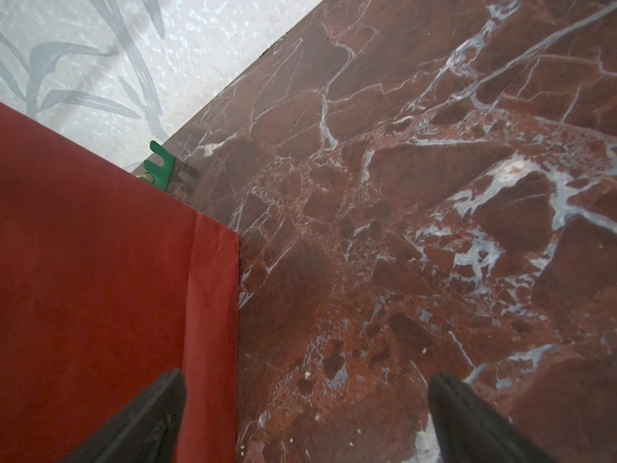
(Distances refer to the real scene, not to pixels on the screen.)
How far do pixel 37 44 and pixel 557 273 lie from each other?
1.960 ft

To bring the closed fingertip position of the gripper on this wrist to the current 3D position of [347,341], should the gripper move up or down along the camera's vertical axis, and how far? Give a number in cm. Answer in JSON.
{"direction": "down", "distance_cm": 2.2}

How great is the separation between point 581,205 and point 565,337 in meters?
0.069

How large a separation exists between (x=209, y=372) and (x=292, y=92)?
0.291 metres

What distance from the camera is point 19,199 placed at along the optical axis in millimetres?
124

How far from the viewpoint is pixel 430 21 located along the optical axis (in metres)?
0.246

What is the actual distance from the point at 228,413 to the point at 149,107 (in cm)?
45.5

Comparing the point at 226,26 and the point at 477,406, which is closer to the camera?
the point at 477,406

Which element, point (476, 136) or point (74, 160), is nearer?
point (74, 160)

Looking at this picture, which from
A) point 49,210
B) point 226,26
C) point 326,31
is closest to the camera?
point 49,210

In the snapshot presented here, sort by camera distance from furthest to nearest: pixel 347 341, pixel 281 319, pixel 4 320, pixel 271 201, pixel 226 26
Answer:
pixel 226 26, pixel 271 201, pixel 281 319, pixel 347 341, pixel 4 320

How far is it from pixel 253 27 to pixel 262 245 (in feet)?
1.065

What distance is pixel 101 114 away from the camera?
0.430 metres

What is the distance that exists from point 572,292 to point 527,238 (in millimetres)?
32

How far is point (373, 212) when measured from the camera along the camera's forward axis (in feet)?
0.689

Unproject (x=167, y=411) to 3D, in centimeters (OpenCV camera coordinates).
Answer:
(-4.6, 5.4, 8.3)

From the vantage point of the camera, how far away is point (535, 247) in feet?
0.498

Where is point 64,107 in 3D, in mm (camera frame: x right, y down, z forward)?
(-390, -185, 408)

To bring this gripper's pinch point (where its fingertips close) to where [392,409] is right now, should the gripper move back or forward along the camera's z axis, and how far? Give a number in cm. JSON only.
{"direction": "forward", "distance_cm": 6.5}

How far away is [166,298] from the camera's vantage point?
0.614ft

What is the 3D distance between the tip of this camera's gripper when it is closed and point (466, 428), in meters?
0.050

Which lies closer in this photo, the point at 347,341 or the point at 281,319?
the point at 347,341

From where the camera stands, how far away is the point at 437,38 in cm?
23.6

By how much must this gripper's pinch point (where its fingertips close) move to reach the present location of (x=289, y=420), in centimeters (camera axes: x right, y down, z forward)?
(-1.3, 7.7, 9.3)

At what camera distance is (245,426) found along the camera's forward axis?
0.667 ft

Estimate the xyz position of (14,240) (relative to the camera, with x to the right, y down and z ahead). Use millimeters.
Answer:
(-138, 4, 119)

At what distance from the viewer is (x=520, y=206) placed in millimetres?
162
